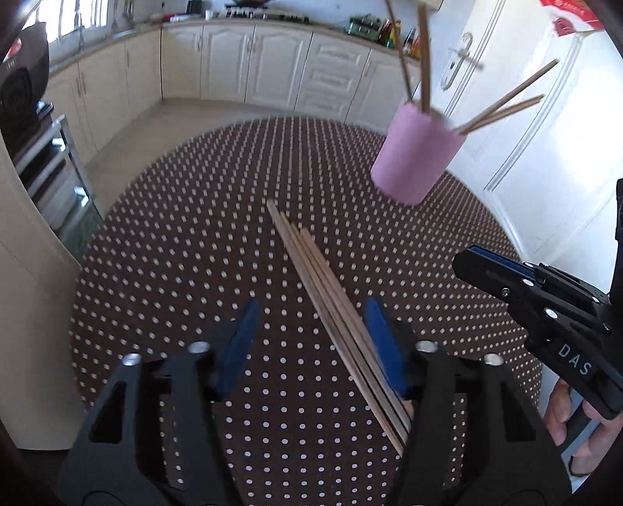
Prompt: How far is point <267, 108> from me, looking through this camera (meters)?
Response: approximately 1.66 m

Prompt: From this vantage point, how far off is point <461, 74> (meters)?
Response: approximately 0.50 m

Prompt: Now find how far point <267, 108> is from point <352, 79>. Use meters.
Response: approximately 0.69 m

Prompt: Is point <505, 354> less than 0.1 m away from where the picture was taken? (yes/no)
Response: no

Prompt: Tell me the distance from the viewpoint to point <164, 64>. Use meters.
Response: approximately 1.23 m

Prompt: From this vantage point, how far off is point <240, 52> (meters)?
Response: approximately 1.24 m

